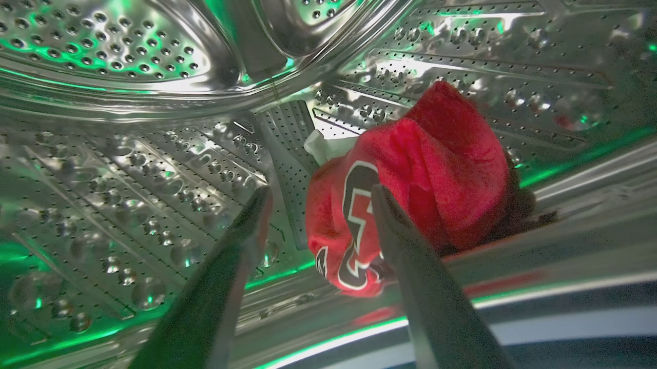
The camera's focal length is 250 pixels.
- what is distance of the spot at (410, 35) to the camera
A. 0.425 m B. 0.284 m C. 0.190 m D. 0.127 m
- B.
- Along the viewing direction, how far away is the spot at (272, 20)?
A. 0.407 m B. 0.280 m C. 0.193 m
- B.
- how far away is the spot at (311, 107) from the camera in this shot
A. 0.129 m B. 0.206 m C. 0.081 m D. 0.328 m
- D.
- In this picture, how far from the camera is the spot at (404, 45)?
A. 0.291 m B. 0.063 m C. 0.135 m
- A.
